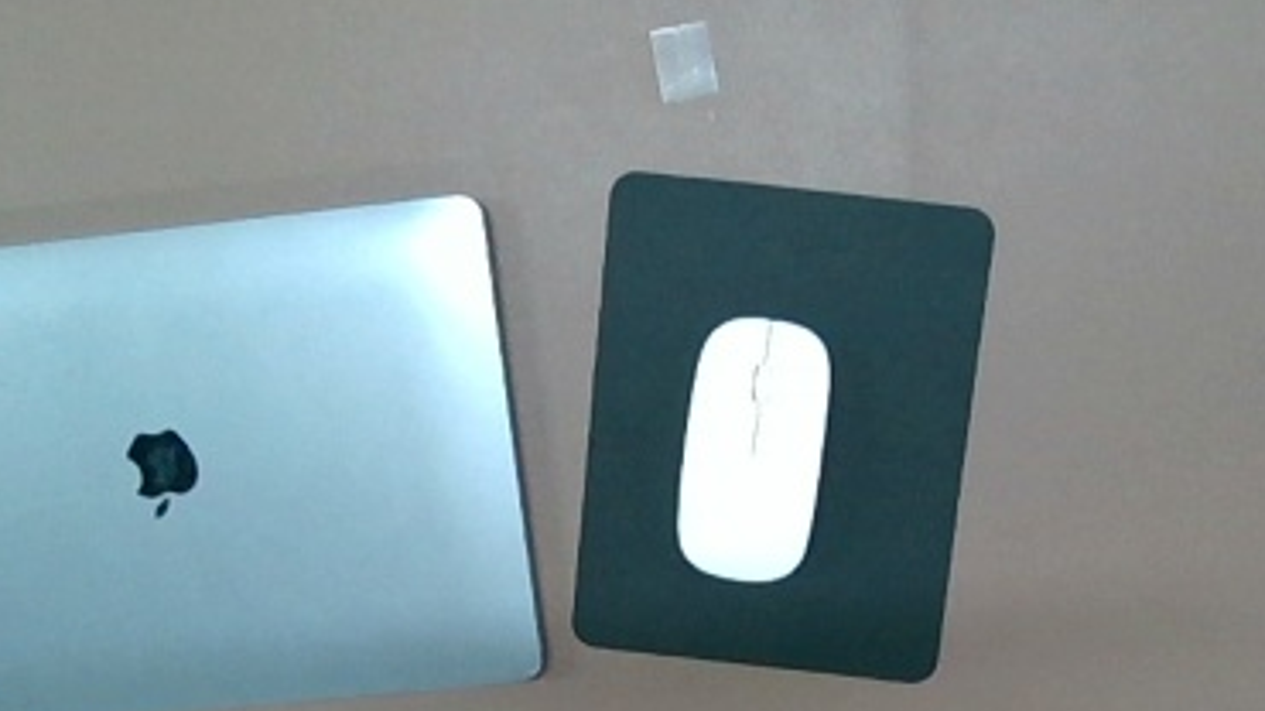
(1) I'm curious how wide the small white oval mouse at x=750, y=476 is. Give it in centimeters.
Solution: 5.8 cm
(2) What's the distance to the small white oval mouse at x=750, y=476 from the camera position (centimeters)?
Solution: 56.5 cm
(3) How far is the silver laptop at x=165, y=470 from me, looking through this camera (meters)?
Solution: 0.571 m
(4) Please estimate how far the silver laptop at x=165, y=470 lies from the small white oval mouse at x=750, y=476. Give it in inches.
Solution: 10.0 in
